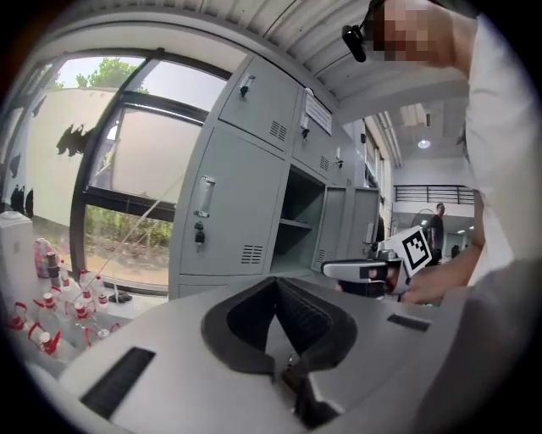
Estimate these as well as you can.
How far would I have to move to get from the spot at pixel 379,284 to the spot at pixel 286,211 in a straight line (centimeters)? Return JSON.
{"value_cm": 61}
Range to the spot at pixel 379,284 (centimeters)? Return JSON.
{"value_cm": 17}
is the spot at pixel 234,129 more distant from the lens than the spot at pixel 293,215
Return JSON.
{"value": false}
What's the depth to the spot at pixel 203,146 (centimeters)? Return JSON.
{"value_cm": 30}
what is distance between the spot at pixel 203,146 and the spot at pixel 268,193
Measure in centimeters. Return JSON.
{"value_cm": 24}
